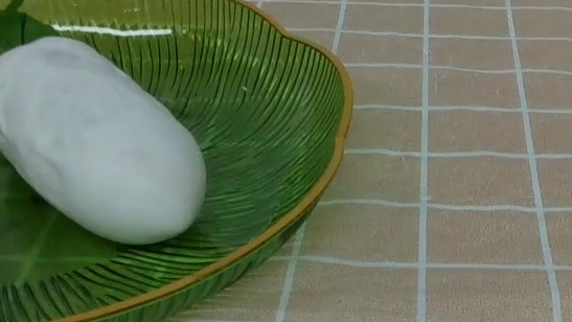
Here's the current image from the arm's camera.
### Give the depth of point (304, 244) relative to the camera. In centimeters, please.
37.2 cm

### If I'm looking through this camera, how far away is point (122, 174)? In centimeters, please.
35.0 cm

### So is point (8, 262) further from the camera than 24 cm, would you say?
Yes

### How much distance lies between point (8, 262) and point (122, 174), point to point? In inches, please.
2.4 in

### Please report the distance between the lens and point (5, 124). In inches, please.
14.7 in

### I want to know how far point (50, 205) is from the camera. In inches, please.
15.7 in

